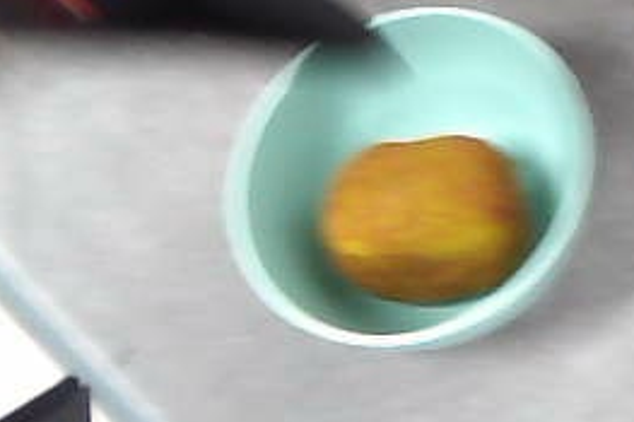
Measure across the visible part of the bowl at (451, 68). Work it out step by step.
Actual size ≈ 12.6 cm
Edges: (227, 178), (591, 178)
Size in the image = 591 − 227 = 364 px
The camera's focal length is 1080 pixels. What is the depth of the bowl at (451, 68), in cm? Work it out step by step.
Distance from the camera = focal length × actual size ÷ size in the image = 1080 × 12.6 ÷ 364 = 37.4 cm
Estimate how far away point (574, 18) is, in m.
0.421
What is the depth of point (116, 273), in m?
0.428
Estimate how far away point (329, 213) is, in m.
0.367
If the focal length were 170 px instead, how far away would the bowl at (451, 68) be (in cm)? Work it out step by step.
Distance from the camera = focal length × actual size ÷ size in the image = 170 × 12.6 ÷ 364 = 5.9 cm
